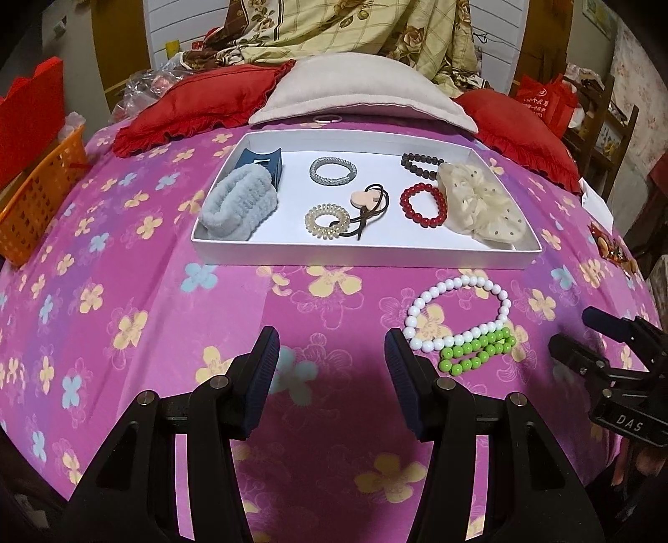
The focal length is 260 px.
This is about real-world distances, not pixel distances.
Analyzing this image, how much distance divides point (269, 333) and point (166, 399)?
0.05 meters

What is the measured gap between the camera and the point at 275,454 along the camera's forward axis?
132 mm

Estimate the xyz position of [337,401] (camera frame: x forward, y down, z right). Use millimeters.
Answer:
(155, 84, 5)

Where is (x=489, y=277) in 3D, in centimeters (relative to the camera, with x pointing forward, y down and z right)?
(21.8, 0.4, 15.6)

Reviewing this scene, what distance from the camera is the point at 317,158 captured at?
12.04 inches

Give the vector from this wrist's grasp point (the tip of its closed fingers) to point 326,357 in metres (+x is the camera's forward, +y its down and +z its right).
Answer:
(0.042, 0.024, -0.002)

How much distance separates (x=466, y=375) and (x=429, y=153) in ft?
1.00

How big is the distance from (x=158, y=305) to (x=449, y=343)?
9.35 inches

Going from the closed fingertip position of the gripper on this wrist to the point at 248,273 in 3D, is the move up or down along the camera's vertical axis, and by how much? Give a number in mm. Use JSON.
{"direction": "up", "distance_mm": 35}

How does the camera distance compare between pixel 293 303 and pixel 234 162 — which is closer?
pixel 293 303

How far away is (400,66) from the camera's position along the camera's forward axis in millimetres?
394

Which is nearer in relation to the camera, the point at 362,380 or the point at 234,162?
the point at 362,380

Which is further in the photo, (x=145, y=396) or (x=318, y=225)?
(x=318, y=225)

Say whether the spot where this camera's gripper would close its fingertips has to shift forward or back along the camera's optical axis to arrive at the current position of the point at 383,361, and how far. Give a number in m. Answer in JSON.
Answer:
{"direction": "forward", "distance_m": 0.041}

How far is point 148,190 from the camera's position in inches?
11.32

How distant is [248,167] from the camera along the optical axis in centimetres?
22.0

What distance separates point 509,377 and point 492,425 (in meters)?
0.14

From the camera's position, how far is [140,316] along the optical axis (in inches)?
7.01

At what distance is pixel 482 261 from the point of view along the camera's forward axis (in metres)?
0.21

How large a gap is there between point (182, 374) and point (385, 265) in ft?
0.61

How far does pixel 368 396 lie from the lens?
0.514ft

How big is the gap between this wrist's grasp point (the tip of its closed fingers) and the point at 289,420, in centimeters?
6.7

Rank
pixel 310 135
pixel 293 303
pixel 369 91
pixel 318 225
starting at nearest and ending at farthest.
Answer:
1. pixel 293 303
2. pixel 318 225
3. pixel 310 135
4. pixel 369 91

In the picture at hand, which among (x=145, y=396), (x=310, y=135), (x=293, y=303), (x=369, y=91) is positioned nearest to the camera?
(x=145, y=396)

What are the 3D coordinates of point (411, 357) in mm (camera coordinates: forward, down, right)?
(92, 33, 31)

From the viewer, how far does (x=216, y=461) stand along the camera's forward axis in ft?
0.15

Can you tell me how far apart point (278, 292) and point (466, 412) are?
6.51 inches
